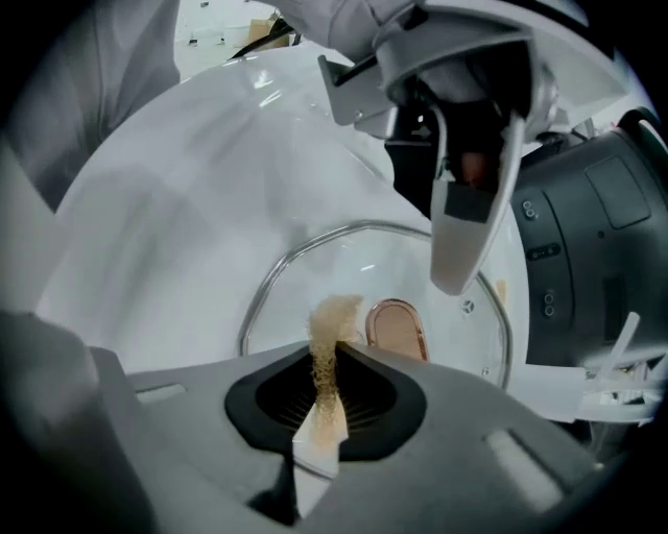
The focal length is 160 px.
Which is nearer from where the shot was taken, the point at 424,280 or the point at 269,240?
the point at 269,240

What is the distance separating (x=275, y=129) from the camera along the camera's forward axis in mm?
176

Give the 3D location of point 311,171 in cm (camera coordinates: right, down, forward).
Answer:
(-2.7, -12.2, 19.4)

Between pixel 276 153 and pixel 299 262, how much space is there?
0.494 ft

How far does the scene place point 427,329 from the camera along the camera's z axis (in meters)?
0.197

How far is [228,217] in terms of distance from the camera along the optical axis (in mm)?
167

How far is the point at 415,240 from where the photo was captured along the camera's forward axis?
22.6cm

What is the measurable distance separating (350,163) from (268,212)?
0.125 m

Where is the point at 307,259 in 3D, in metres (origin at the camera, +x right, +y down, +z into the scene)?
(-0.032, -0.004, 0.204)

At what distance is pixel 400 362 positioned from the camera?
2.63 inches

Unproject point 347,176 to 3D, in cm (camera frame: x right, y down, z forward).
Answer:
(2.0, -11.5, 19.5)

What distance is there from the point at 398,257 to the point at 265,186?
20.9cm

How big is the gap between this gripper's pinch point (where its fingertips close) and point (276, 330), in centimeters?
11.2

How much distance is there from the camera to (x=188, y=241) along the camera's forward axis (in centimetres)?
14.8

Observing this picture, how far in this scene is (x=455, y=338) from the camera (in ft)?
0.524

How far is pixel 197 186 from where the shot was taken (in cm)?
14.8

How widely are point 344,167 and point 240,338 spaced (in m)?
0.263

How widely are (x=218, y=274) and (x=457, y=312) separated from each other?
1.009ft

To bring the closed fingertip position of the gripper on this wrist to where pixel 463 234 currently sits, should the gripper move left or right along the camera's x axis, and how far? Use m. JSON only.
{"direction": "right", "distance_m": 0.064}

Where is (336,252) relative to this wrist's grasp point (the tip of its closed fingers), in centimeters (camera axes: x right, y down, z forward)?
(1.3, -6.6, 10.4)

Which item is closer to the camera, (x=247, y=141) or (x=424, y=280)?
(x=247, y=141)

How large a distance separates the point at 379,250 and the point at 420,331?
149mm

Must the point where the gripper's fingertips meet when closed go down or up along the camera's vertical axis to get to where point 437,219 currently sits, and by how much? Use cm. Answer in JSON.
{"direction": "up", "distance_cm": 7.3}

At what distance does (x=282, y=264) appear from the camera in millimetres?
195
